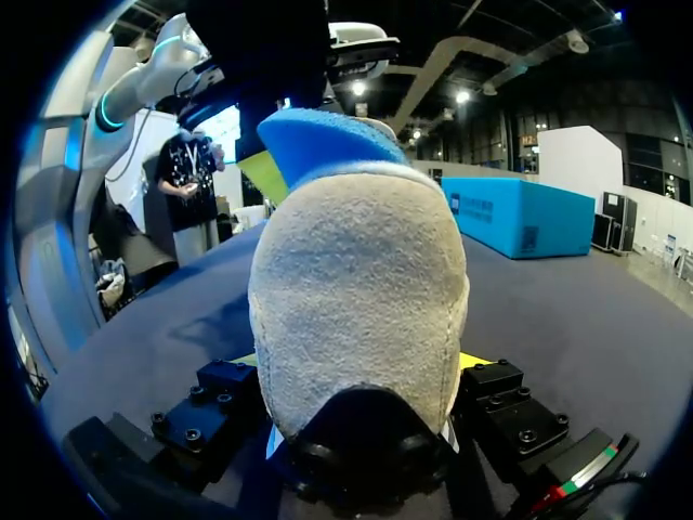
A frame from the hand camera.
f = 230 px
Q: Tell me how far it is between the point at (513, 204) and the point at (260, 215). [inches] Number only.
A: 168.4
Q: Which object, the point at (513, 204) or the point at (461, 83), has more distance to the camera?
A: point at (461, 83)
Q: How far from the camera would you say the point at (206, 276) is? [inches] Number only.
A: 12.6
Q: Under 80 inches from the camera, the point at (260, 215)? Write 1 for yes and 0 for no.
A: 0
